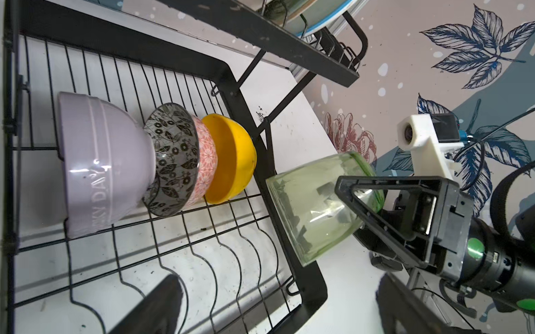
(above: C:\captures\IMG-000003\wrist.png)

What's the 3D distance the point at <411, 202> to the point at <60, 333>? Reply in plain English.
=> Somewhere around 30 cm.
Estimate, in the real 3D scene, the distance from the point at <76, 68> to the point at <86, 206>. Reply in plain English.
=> My estimate is 23 cm.
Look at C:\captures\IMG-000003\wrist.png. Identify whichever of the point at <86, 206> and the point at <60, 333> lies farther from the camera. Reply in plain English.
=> The point at <60, 333> is deeper.
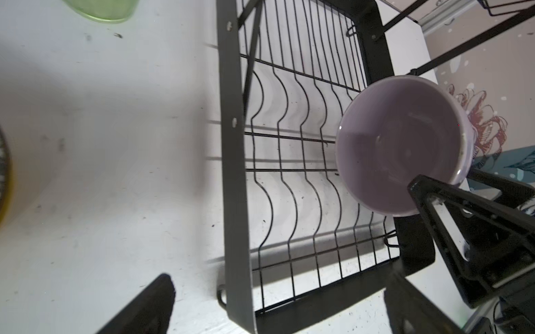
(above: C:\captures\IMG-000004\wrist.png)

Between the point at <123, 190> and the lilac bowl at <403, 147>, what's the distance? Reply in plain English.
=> Somewhere around 26 cm.
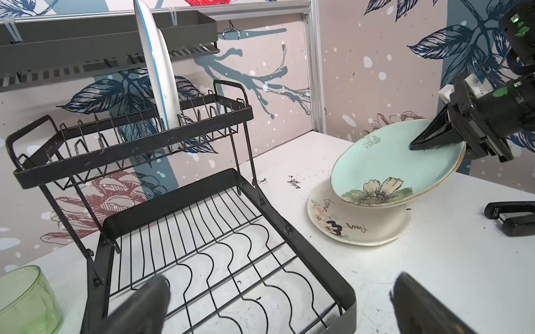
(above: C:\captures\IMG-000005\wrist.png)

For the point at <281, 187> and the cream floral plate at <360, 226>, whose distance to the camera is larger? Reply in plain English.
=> The point at <281, 187> lies farther out.
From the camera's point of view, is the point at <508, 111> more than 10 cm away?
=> yes
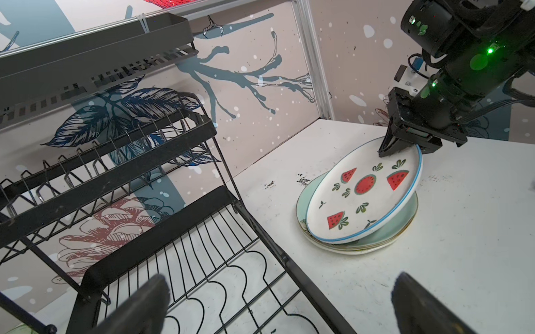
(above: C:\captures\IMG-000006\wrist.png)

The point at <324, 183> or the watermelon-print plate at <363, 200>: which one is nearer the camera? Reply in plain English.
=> Should be the watermelon-print plate at <363, 200>.
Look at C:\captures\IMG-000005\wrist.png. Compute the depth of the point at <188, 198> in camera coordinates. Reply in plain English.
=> The point at <188, 198> sits about 55 cm away.
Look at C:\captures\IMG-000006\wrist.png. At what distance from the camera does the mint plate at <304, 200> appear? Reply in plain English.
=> About 45 cm from the camera.
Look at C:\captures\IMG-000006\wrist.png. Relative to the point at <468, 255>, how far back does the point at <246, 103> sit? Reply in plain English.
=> The point at <246, 103> sits 42 cm further back.
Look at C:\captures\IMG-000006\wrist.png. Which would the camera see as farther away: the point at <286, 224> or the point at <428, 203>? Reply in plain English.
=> The point at <286, 224> is further.
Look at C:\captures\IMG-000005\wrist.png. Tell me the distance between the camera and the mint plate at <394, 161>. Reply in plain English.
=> Depth: 38 cm.
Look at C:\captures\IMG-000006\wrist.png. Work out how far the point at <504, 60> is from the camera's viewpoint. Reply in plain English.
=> The depth is 20 cm.
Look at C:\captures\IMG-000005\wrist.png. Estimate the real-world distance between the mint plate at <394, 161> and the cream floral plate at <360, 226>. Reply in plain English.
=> Just about 13 cm.
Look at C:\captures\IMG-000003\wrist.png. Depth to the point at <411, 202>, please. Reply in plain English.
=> Roughly 18 cm.
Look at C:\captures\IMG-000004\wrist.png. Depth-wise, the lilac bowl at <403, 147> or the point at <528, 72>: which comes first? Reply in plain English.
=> That would be the lilac bowl at <403, 147>.
